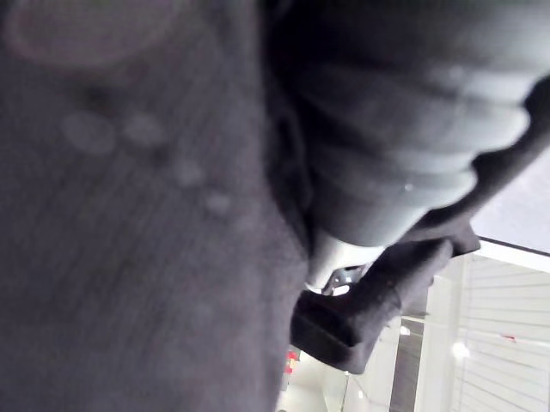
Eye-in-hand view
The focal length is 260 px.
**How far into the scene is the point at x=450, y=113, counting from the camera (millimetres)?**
42 mm.

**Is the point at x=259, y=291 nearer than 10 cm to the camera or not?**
Yes.

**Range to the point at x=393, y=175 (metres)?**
0.05 m.

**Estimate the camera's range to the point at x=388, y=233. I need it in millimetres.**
59 mm.

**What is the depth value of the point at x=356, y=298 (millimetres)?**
107 mm.

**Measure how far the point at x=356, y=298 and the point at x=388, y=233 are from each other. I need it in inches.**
2 in.

